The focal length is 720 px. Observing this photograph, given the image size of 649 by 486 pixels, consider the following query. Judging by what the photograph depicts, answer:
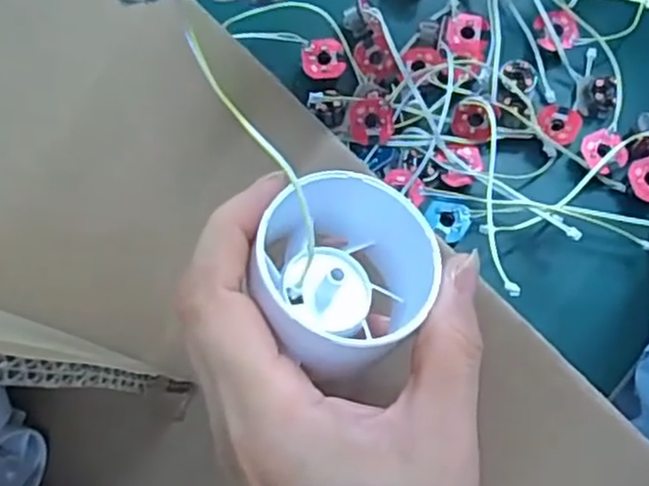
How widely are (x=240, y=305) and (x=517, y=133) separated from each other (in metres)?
0.188

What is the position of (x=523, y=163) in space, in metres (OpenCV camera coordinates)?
(0.091, -0.036, 0.323)

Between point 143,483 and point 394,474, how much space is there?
5.67 inches

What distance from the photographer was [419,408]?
0.584 feet

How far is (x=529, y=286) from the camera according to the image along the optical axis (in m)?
0.320

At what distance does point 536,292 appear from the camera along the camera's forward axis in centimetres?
31.9

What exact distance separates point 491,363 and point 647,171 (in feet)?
0.460

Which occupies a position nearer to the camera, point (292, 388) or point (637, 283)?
point (292, 388)

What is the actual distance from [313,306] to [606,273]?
16.8 centimetres

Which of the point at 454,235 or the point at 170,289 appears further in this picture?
the point at 454,235

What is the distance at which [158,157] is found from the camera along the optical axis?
26.3cm

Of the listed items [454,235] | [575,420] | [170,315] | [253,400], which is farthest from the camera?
[454,235]

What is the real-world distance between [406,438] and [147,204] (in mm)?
139

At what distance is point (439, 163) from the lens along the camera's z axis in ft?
1.019

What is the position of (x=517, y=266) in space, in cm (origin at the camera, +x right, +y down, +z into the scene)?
(8.8, 1.1, 32.1)

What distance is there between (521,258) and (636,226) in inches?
2.00

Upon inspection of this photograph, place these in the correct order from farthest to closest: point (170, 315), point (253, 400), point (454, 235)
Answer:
point (454, 235), point (170, 315), point (253, 400)

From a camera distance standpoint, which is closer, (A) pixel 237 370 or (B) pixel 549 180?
(A) pixel 237 370

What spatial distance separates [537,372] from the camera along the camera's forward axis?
22.7 cm

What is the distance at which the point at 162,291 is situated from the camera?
26.6cm

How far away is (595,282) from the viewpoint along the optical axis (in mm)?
314

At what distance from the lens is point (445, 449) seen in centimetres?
17.5

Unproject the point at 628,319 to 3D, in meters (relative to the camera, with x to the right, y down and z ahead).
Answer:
(0.133, 0.034, 0.308)
